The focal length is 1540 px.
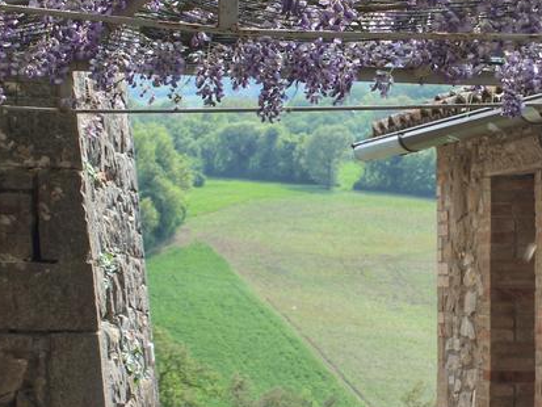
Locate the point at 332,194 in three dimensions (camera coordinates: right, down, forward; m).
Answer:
(1.32, -0.18, 33.10)

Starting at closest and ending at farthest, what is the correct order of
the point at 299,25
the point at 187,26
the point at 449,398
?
the point at 187,26
the point at 299,25
the point at 449,398

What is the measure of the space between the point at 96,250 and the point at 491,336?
124 inches

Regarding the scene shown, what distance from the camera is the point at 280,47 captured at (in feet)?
13.9

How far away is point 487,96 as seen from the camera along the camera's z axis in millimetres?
6106

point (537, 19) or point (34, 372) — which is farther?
point (34, 372)

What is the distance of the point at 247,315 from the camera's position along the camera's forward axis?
2747 centimetres

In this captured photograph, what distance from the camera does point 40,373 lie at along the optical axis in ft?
16.3

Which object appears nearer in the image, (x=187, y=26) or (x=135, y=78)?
(x=187, y=26)

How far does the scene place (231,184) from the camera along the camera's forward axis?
110 feet

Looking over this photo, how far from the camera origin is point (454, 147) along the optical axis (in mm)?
8347

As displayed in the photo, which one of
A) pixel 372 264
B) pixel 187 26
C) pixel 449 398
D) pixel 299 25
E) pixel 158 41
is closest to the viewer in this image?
pixel 187 26

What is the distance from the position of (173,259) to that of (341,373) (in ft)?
15.3

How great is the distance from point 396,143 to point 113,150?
5.65ft

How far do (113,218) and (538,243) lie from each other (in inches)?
84.8

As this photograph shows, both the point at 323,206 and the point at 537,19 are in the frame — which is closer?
the point at 537,19

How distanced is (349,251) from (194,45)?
85.5 ft

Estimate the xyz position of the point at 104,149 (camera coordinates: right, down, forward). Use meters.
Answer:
(-0.64, -0.21, 6.07)

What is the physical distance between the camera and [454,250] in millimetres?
8426

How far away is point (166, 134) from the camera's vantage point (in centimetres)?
3210

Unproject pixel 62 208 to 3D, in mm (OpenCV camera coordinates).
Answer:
(-667, 15, 5039)

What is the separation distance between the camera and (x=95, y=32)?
4236 mm

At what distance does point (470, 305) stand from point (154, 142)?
23.3m
